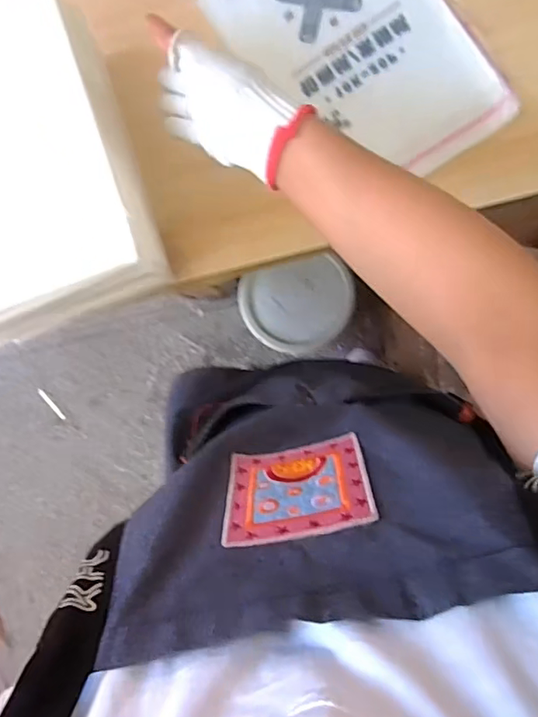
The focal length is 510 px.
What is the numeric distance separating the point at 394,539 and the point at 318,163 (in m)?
0.244

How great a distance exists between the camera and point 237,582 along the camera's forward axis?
0.806 ft

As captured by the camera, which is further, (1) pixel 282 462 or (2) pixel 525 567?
(1) pixel 282 462

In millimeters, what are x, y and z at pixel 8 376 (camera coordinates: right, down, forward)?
(-770, 54, 1439)

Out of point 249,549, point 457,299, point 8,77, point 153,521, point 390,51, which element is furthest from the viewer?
point 390,51

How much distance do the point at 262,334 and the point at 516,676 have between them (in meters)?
1.019

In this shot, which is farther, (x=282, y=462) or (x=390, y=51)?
(x=390, y=51)

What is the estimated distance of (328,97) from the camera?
0.549 meters

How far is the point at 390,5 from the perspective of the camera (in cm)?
53.4

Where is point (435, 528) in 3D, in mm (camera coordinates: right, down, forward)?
(72, 75, 238)

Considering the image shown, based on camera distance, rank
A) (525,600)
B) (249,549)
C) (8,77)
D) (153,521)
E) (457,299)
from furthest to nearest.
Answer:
(8,77)
(457,299)
(153,521)
(249,549)
(525,600)

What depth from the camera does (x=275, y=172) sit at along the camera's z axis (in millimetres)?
367

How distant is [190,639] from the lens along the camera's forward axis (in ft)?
0.724

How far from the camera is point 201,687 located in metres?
0.205

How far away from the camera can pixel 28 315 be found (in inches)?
17.04

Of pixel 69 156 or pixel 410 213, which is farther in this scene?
pixel 69 156

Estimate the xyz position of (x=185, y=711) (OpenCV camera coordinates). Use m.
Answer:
(-0.033, 0.134, 0.194)

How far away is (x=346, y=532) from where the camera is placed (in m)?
0.260

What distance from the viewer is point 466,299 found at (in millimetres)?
322

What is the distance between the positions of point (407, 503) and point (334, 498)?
3.9 cm

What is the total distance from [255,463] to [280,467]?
0.018m

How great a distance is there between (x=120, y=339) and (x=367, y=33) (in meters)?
1.045

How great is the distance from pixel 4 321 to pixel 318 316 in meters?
0.812
